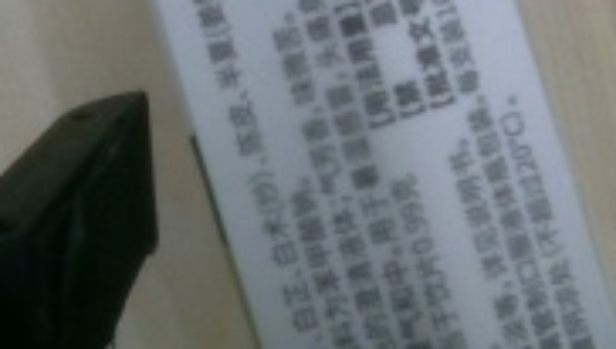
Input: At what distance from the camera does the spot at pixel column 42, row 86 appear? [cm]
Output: 14.4
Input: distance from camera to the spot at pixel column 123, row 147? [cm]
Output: 8.9
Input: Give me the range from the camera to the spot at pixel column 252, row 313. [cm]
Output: 5.6
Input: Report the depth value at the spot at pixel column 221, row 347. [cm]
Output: 15.0
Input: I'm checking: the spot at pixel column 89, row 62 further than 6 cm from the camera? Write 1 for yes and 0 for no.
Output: 1
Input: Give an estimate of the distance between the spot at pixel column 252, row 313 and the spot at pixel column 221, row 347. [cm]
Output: 9.7
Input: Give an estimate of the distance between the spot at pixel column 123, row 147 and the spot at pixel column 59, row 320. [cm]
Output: 2.5
